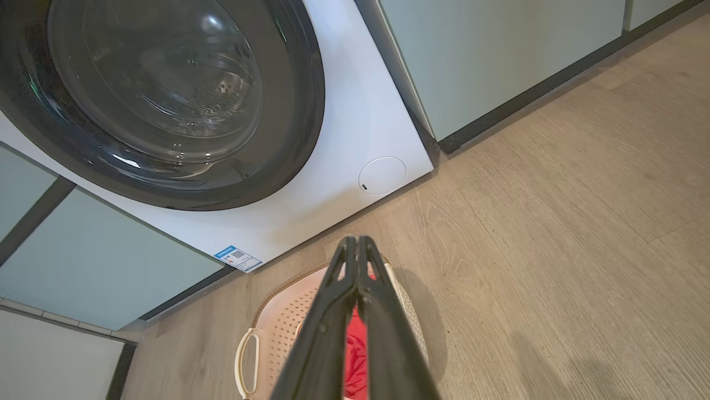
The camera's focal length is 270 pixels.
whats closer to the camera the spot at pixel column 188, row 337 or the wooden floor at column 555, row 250 Pretty sure it's the wooden floor at column 555, row 250.
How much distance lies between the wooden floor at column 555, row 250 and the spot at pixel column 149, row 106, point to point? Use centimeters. roughly 73 cm
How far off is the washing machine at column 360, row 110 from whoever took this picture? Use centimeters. Its depth is about 52 cm.
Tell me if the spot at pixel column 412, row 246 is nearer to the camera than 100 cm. Yes
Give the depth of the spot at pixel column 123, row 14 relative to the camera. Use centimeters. The camera is 37 cm from the spot at pixel column 123, row 14.
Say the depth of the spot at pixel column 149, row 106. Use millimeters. The spot at pixel column 149, row 106 sits about 462 mm away.
